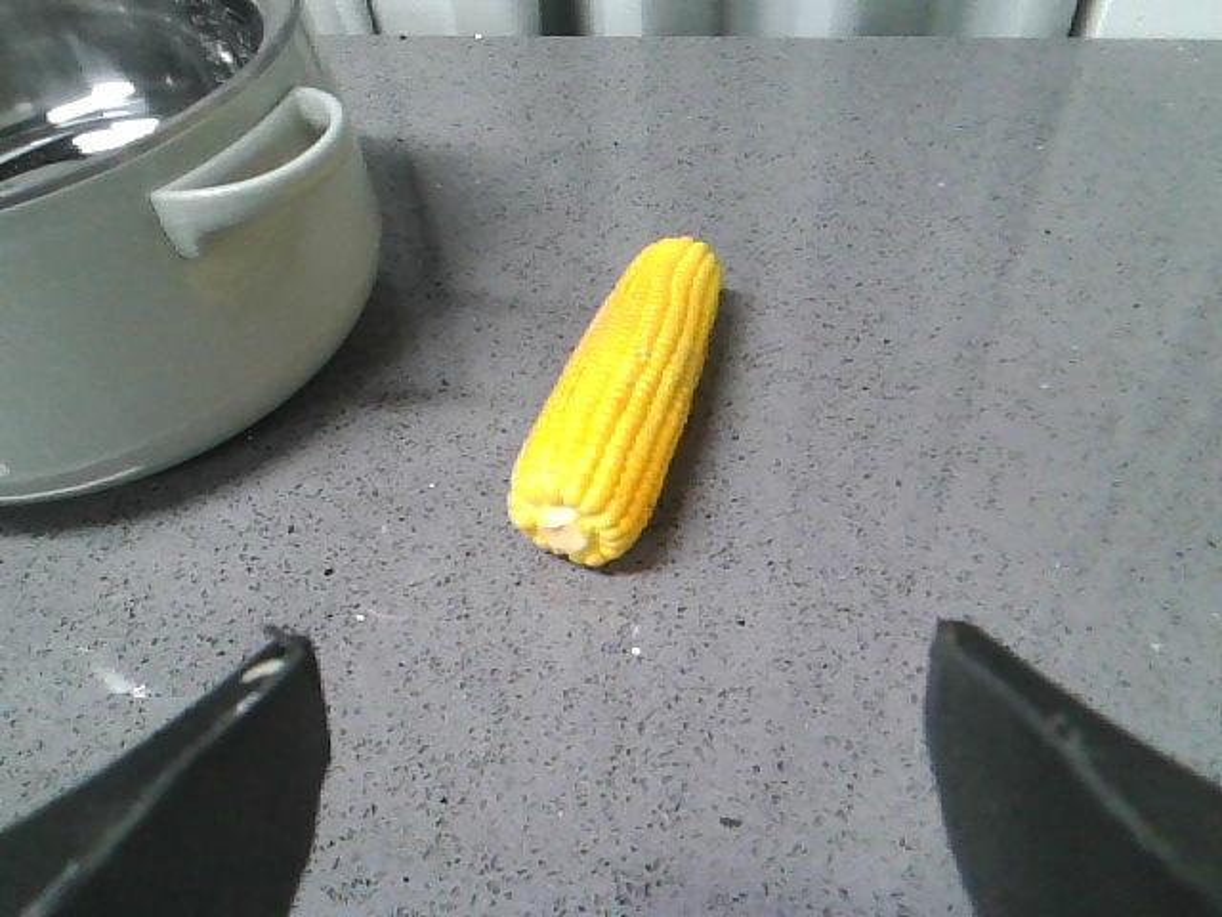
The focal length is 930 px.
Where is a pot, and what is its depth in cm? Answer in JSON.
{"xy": [188, 209], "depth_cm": 28.9}
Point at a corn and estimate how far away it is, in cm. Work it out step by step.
Pixel: (596, 453)
Endpoints: (566, 367), (683, 425)
Apparent size = sqrt((683 - 566)^2 + (425 - 367)^2) = 131 px
Physical size ≈ 4.7 cm
Depth = focal length * physical size / apparent size = 930 * 4.7 / 131 = 33.4 cm
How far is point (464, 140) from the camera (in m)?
0.531
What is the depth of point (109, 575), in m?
0.341
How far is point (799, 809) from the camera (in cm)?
27.2
